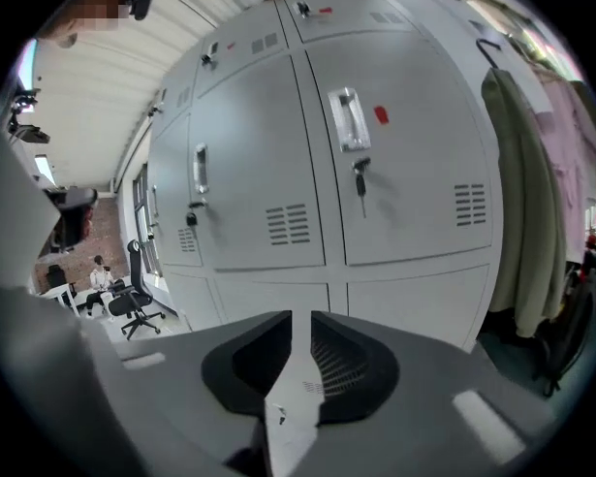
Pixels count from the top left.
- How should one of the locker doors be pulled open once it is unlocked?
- Grasp its handle and pull gently.
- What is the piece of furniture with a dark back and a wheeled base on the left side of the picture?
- It is a black office swivel chair.
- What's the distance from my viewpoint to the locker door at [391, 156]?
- 166 millimetres
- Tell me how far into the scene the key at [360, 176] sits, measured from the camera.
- 172 millimetres
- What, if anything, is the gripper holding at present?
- Nothing.
